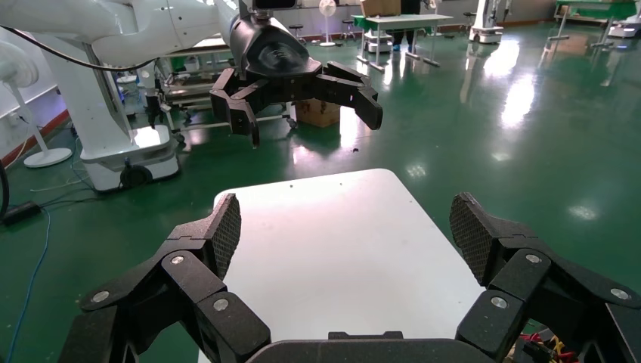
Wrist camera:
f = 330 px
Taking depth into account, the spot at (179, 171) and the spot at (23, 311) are 1.25 m apart.
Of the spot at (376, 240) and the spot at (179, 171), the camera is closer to the spot at (376, 240).
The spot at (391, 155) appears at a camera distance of 2.65 m.
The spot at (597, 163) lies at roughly 2.47 m from the camera.
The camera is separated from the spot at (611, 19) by 6.62 m.
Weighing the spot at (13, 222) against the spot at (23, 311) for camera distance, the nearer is the spot at (23, 311).
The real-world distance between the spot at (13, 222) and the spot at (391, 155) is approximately 2.59 m.
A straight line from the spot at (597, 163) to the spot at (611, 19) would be 6.44 m long.
